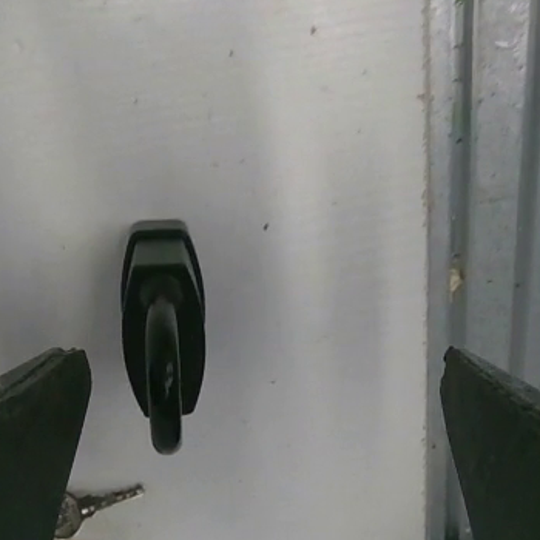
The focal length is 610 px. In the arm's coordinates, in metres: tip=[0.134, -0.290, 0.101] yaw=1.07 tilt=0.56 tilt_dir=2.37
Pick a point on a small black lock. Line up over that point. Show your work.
Small black lock: pixel (162, 337)
Spot straight below the gripper: (228, 259)
Gap right in the picture ≈ -0.024 m
Gap up in the picture ≈ 0.003 m
Picture right, in the arm's axes = (cos(yaw), sin(yaw)) = (cos(1.07), sin(1.07)) = (0.480, 0.877)
Picture up, in the arm's axes = (-sin(yaw), cos(yaw)) = (-0.877, 0.480)
Move = gap right × picture right + gap up × picture up = -0.024 × (0.480, 0.877) + 0.003 × (-0.877, 0.480) = (-0.014, -0.020) m
Goal = tip + move = (0.134, -0.290) + (-0.014, -0.020) = (0.120, -0.310) m
Distance to move = √((-0.014)² + (-0.020)²) = 0.024 m
Lined up already (within 0.02 m)? 0.024 ≥ 0.02, so no
